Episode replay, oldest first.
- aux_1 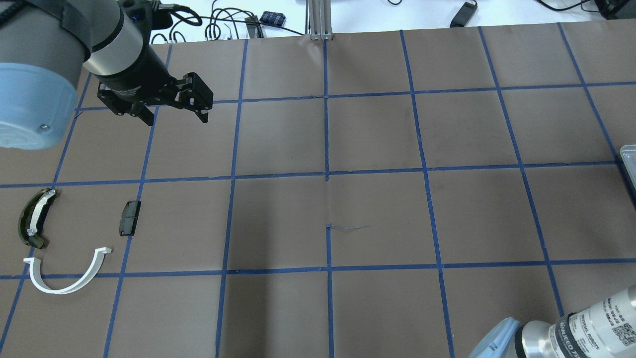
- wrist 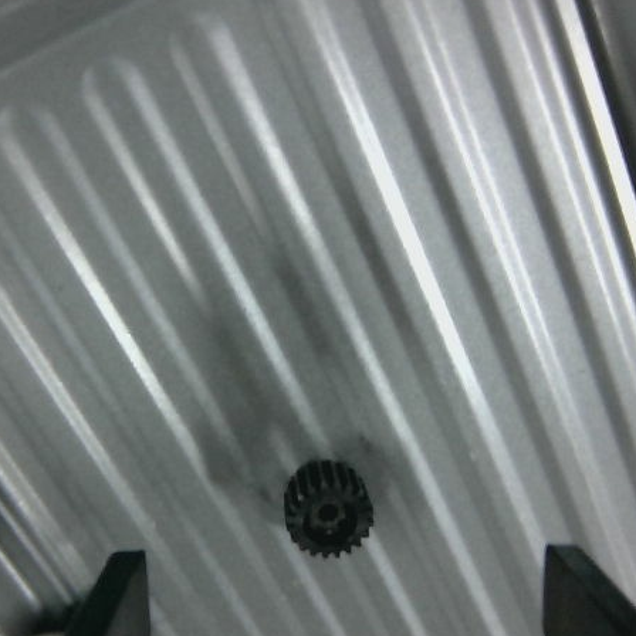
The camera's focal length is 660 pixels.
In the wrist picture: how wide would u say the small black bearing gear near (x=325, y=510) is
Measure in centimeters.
approx. 2.2 cm
